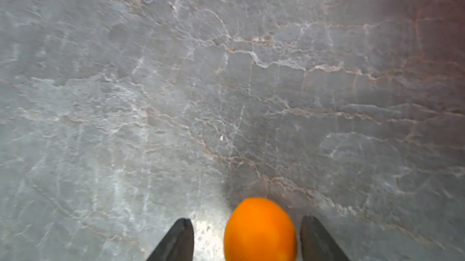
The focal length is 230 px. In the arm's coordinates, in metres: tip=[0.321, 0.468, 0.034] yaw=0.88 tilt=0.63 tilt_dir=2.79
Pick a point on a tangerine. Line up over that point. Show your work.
Tangerine: at (260, 243)
Going straight down, the gripper lands at: (247, 229)
Gap right in the image ≈ 0.006 m
Gap up in the image ≈ -0.003 m
Image right, in the arm's axes = (cos(yaw), sin(yaw)) = (cos(0.88), sin(0.88)) = (0.637, 0.771)
Image up, in the arm's axes = (-sin(yaw), cos(yaw)) = (-0.771, 0.637)
Move = gap right × image right + gap up × image up = 0.006 × (0.637, 0.771) + (-0.003) × (-0.771, 0.637) = (0.006, 0.003) m
New position = tip + move = (0.321, 0.468) + (0.006, 0.003) = (0.327, 0.471) m
Length of the move = √(0.006² + 0.003²) = 0.007 m
Lined up to begin with (within 0.02 m)? 0.007 < 0.02, so yes
